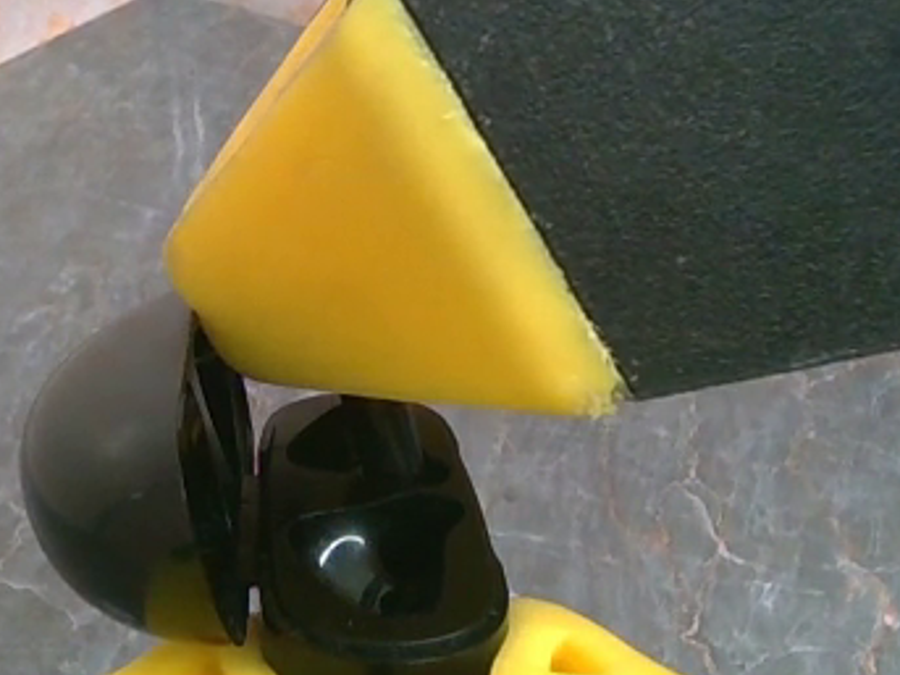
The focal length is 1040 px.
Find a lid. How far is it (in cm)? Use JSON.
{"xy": [140, 434], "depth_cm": 7.4}
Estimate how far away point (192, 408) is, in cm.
7.8
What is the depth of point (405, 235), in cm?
7.3
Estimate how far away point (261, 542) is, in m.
0.08
